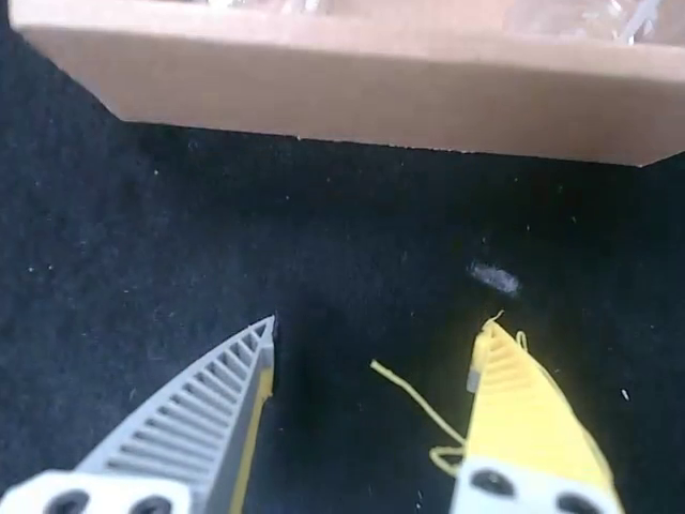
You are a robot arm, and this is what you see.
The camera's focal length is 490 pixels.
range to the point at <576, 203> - 14.8 cm
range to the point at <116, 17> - 9.2 cm
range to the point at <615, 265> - 14.6 cm
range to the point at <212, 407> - 9.5 cm
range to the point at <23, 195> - 14.7 cm
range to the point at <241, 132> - 15.0 cm
